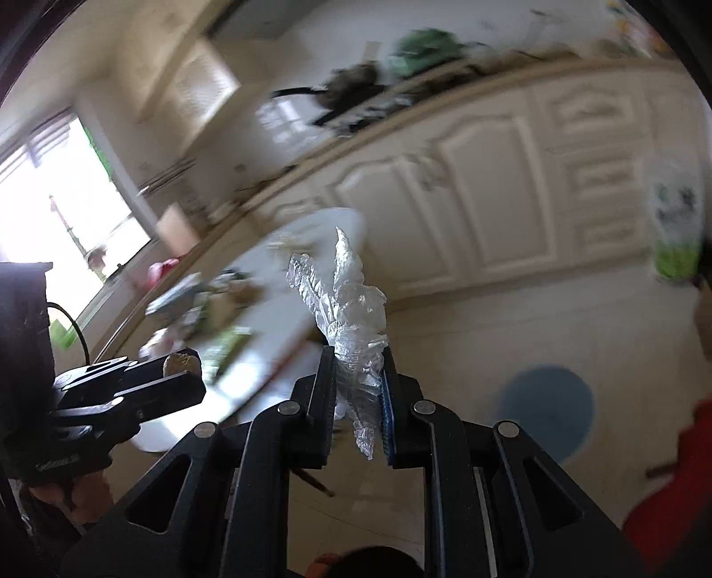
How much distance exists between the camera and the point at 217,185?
1.542 metres

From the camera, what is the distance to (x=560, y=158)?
557 mm

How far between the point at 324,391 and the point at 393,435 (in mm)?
28

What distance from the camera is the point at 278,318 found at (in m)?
0.275

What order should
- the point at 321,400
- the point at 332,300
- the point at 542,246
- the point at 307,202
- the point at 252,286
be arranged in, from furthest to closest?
the point at 307,202 → the point at 542,246 → the point at 252,286 → the point at 332,300 → the point at 321,400

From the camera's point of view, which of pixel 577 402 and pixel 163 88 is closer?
pixel 577 402

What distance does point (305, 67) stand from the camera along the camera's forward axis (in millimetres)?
1003

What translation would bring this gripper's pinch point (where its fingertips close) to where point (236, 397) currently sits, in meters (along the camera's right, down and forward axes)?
(-0.103, 0.059, 0.079)

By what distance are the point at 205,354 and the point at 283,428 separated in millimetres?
310

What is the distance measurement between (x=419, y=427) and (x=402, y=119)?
816mm

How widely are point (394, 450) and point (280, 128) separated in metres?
1.586

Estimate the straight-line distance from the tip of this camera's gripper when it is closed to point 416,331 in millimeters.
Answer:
1015

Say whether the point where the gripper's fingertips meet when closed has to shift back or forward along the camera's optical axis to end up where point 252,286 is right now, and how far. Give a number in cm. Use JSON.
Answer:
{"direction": "forward", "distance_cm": 24.9}

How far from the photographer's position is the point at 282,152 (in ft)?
4.612

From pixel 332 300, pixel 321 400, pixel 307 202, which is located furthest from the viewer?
pixel 307 202

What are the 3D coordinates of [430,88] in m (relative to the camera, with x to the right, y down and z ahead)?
(0.241, -0.633, 0.689)

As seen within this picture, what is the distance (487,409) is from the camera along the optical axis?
0.694m

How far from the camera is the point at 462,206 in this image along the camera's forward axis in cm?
81.2

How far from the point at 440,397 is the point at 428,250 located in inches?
20.69

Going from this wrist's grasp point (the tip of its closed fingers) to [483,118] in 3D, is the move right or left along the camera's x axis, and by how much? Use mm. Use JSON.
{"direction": "right", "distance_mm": 351}

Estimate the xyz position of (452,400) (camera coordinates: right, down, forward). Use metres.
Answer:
(0.313, 0.366, 0.786)

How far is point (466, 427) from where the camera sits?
0.225 feet

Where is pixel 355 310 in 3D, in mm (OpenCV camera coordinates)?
(0, 10, 118)

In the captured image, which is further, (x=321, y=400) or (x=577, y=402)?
(x=577, y=402)

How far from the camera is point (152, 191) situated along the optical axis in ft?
3.892

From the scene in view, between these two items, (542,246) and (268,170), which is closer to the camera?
(542,246)

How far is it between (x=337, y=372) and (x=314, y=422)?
34 millimetres
